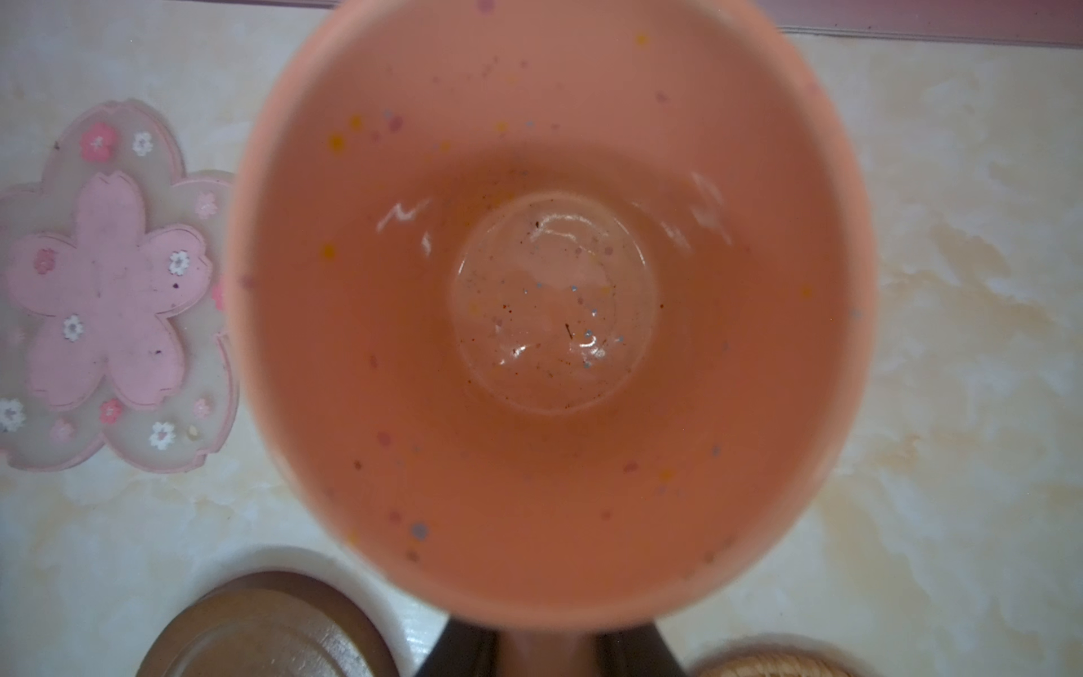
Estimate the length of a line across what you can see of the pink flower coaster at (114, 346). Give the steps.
Actual span ≈ 14.8 cm
Edge pixels: (119, 102), (119, 455)
Apparent span = 455 − 102 = 353 px
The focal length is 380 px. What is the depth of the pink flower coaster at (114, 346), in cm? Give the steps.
Depth = focal length × actual span / apparent span = 380 × 14.8 / 353 = 15.9 cm
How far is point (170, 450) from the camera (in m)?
0.16
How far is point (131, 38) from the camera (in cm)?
17.4
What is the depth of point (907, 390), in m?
0.14
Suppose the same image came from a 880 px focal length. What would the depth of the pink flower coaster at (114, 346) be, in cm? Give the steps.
Depth = focal length × actual span / apparent span = 880 × 14.8 / 353 = 36.9 cm
